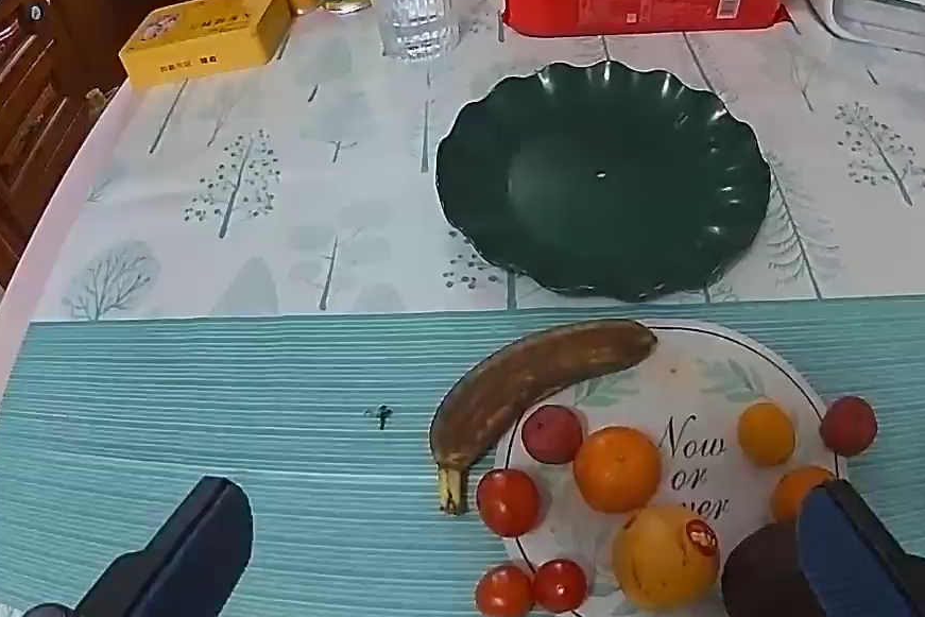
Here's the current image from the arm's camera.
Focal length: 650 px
Which half of a mirrored copy of this photo contains the yellow box near x=222, y=33, right or left? Format: JSON
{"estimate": "right"}
To centre the yellow box near x=222, y=33, which direction would be productive to pan, left or right? Format: JSON
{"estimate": "left"}
To drag the dark green plate near x=617, y=182 toward the middle of the image, which side of it do you hold, right or left? Format: JSON
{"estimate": "left"}
Which image direction, right or left, takes a centred tool toward the dark green plate near x=617, y=182? Format: JSON
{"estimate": "right"}
